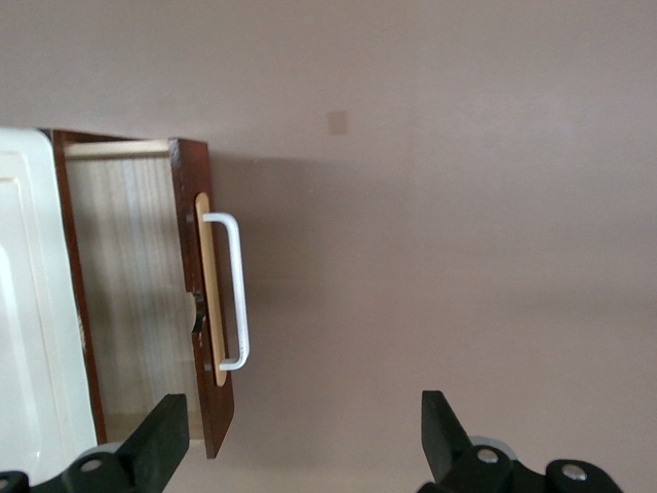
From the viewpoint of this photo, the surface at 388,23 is 18.6 inches away.
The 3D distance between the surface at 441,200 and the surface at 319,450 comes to 16.6 inches.
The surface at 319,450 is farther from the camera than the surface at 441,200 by 4.0 inches.
